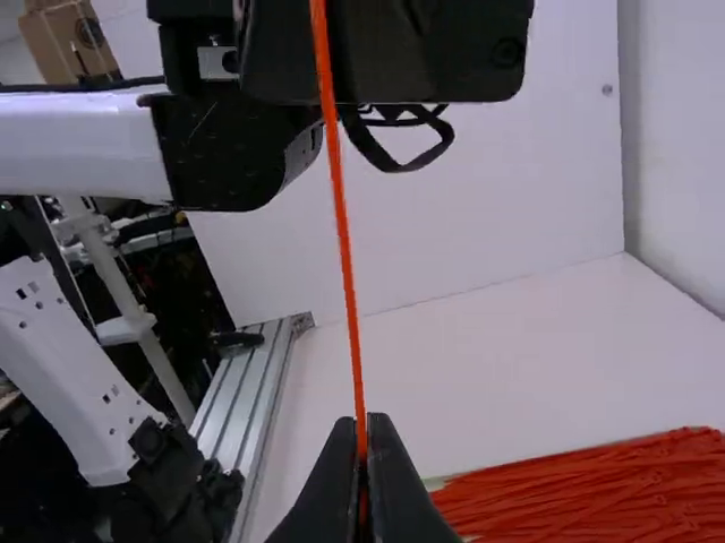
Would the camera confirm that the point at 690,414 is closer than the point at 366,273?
Yes

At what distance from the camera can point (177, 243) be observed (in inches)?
68.86

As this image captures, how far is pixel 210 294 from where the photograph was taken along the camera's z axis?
1.796 metres

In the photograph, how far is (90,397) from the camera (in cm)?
35.3

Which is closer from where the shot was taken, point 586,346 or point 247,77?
point 247,77

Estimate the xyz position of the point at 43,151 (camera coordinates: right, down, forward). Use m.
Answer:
(-0.170, -0.067, 0.233)

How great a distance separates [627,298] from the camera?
0.717 metres

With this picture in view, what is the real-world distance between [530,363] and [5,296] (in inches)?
23.82

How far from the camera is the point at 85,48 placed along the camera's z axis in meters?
2.344

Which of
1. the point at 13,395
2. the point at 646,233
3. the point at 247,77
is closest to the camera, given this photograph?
the point at 247,77

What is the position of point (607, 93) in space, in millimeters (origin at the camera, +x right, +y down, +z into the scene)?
(400, -301, 722)

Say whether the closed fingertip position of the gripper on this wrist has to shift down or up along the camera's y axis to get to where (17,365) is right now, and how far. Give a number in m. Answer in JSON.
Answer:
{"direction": "down", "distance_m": 0.032}

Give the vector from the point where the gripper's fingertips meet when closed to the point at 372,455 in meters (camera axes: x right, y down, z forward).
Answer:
(0.001, -0.005, -0.022)

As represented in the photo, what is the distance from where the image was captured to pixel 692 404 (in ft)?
1.671

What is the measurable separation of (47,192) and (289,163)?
14.9cm

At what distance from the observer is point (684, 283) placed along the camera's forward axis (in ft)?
2.370

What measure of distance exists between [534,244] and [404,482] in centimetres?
83.2

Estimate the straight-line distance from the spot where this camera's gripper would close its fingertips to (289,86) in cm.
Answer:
8.2

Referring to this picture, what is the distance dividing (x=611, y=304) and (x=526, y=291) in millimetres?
144

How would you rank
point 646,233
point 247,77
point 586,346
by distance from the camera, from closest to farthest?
point 247,77 → point 586,346 → point 646,233

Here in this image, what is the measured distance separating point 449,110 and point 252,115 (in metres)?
0.602

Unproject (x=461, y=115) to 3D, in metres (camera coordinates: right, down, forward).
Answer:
(0.161, -0.266, 0.732)

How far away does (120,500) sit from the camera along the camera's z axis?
0.370 metres

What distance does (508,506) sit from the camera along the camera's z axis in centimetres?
45.3

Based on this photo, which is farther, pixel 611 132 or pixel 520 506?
pixel 611 132

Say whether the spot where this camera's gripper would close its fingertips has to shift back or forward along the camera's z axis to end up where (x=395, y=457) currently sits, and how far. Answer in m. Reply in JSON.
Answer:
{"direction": "back", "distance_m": 0.023}

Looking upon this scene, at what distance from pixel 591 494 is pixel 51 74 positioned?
306.2 cm
